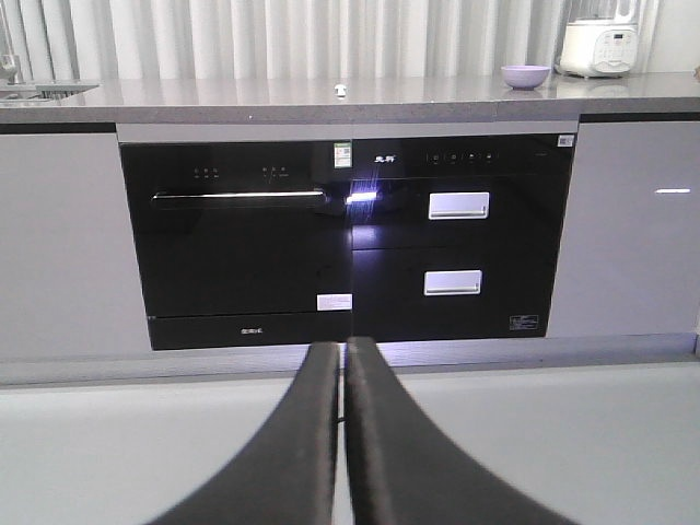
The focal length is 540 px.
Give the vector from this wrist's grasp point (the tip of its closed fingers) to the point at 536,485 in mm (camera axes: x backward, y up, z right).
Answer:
(-1139, -533, 459)

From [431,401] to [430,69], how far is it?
1.147m

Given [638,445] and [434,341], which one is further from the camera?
[434,341]

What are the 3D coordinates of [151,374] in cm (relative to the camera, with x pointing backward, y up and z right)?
(-162.8, -40.0, -55.1)

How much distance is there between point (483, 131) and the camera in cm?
139.2

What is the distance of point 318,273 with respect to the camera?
59.98 inches

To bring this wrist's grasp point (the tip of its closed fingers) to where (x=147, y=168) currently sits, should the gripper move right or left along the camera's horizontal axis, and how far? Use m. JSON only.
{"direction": "left", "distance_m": 0.478}

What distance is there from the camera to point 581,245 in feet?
5.030

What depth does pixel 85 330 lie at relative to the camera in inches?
60.89

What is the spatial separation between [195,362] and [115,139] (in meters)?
0.685

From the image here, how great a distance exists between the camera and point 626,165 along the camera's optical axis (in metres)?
1.447

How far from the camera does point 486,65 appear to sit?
192.8cm

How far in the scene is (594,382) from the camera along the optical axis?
1613mm

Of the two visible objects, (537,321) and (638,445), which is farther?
(537,321)

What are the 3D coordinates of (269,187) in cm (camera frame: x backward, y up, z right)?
(-142.0, 13.8, -17.5)

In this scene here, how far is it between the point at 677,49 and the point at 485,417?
148.0cm

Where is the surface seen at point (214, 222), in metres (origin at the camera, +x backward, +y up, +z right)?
(-1.439, 0.047, -0.322)

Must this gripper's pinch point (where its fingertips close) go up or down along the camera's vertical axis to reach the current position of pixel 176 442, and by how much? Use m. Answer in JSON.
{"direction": "down", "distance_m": 0.488}

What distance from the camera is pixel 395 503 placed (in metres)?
0.062

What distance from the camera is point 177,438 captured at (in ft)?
4.639

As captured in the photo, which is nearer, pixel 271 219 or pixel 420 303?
pixel 271 219

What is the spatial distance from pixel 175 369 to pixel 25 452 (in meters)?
0.420

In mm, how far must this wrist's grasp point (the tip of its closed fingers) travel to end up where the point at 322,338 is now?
1515

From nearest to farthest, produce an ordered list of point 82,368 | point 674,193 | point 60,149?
1. point 60,149
2. point 674,193
3. point 82,368

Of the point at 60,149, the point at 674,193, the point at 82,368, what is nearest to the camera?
the point at 60,149

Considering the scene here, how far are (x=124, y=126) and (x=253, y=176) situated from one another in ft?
1.085

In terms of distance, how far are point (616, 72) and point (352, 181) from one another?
994 mm
